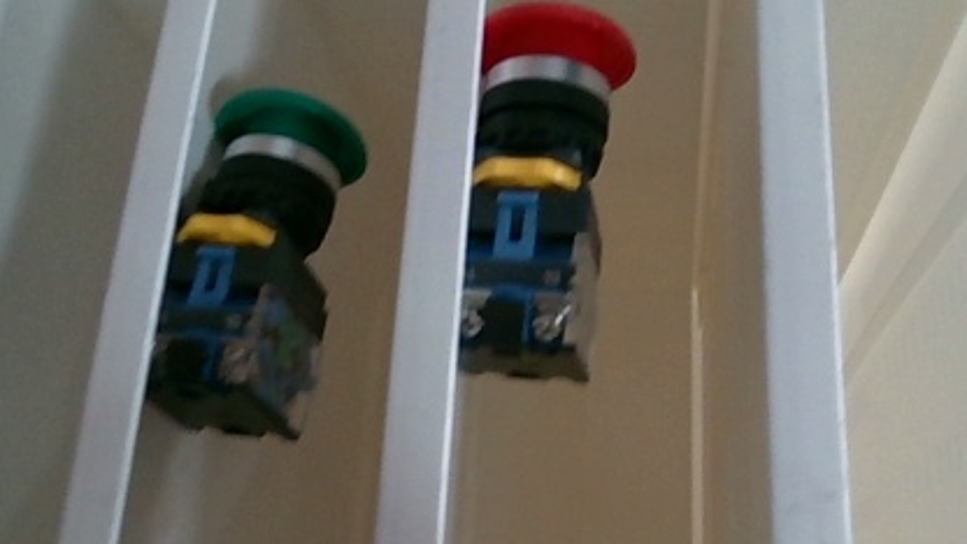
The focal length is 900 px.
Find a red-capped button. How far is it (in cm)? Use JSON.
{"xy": [552, 47], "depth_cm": 19.1}
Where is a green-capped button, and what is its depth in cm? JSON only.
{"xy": [289, 147], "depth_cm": 20.5}
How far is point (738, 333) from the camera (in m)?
0.177
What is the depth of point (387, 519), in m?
0.154
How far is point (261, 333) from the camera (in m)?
0.186
